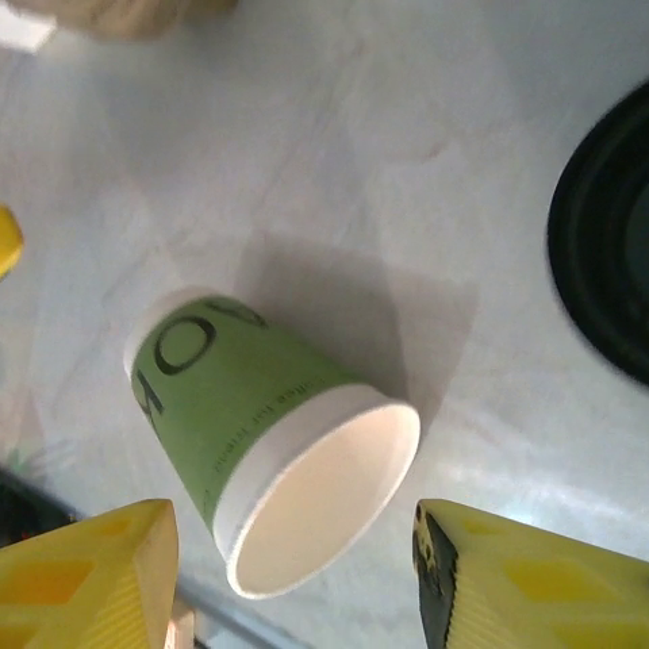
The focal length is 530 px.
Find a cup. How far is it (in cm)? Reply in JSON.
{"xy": [290, 453], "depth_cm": 15.9}
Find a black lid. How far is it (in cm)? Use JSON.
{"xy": [636, 229], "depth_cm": 15.2}
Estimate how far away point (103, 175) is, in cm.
34.0
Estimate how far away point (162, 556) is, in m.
0.084
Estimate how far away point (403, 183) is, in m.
0.204
